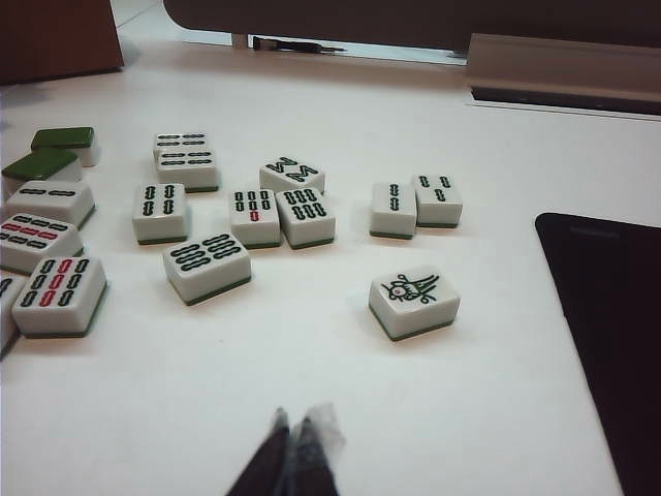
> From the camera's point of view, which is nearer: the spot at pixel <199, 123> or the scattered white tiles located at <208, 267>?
scattered white tiles located at <208, 267>
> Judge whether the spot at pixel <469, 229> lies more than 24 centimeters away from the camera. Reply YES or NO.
YES
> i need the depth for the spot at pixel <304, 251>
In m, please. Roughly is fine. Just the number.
0.33
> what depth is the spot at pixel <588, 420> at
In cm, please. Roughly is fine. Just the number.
23
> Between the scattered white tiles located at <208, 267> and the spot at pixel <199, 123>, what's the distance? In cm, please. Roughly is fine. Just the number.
26
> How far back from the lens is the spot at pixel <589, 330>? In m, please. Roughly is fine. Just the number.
0.28
